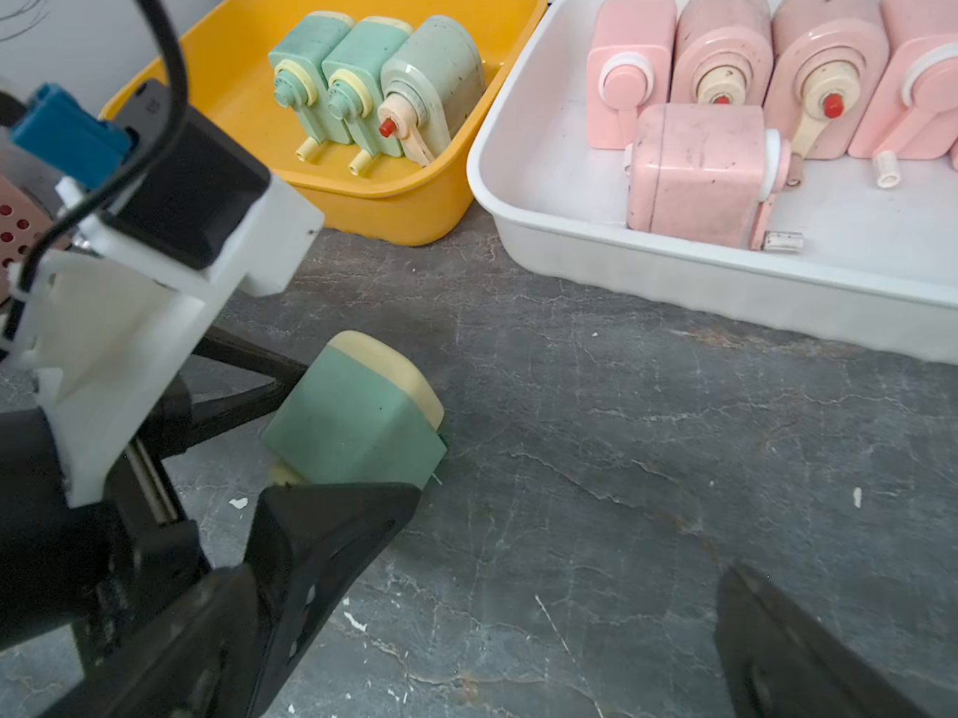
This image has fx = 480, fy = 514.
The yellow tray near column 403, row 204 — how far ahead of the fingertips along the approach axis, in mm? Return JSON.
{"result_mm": 242}
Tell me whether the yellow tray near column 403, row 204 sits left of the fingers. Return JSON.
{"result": true}
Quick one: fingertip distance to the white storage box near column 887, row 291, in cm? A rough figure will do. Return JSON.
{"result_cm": 20}
